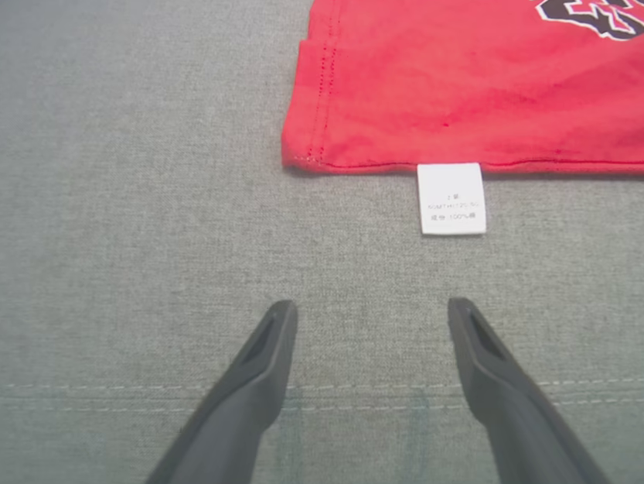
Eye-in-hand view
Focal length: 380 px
Prompt: Pick the nearer of the garment and the white care label. Use a full sentence.
Response: Weighing the garment against the white care label for camera distance, the nearer is the white care label.

